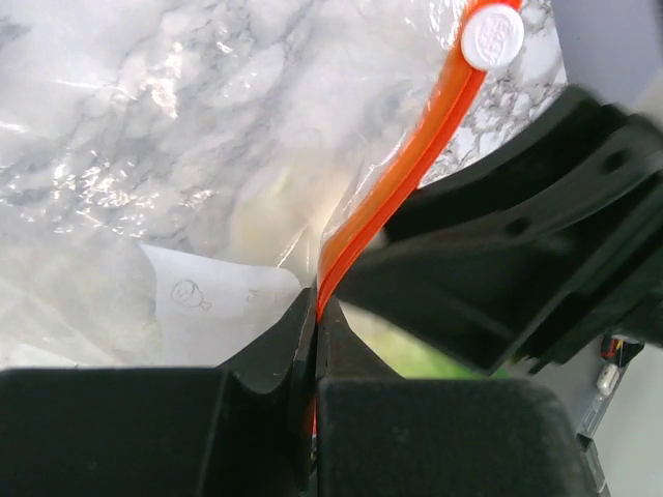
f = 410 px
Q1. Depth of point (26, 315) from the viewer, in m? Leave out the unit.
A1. 0.242

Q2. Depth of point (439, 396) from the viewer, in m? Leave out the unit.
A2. 0.032

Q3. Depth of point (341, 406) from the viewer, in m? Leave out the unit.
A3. 0.031

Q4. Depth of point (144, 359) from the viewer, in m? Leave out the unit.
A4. 0.286

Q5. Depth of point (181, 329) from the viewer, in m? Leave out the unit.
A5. 0.299

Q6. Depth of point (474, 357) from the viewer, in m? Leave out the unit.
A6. 0.166

